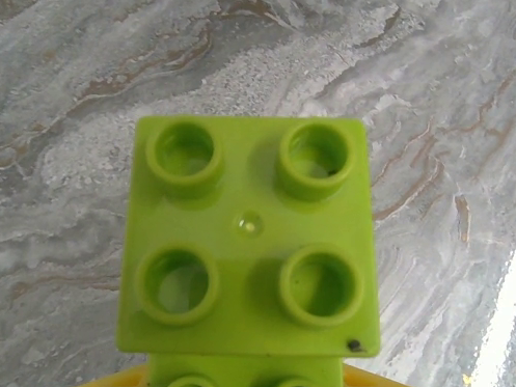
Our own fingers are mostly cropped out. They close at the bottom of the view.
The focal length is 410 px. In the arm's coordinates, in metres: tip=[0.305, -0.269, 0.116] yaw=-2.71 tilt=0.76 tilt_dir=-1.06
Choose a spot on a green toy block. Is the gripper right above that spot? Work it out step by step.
Green toy block: at (247, 260)
Spot straight below the gripper: (241, 386)
Offset right in the image ~ 0.004 m
Offset up in the image ~ 0.017 m
Image right, in the arm's axes = (cos(yaw), sin(yaw)) = (cos(-2.71), sin(-2.71)) = (-0.908, -0.418)
Image up, in the arm's axes = (-sin(yaw), cos(yaw)) = (0.418, -0.908)
Move = offset right * image right + offset up * image up = 0.004 * (-0.908, -0.418) + 0.017 * (0.418, -0.908) = (0.003, -0.017) m
New position = tip + move = (0.305, -0.269) + (0.003, -0.017) = (0.308, -0.286) m
Distance to move = sqrt(0.003**2 + (-0.017)**2) = 0.017 m
Lined up (within 0.02 m)? 0.017 < 0.02, so yes
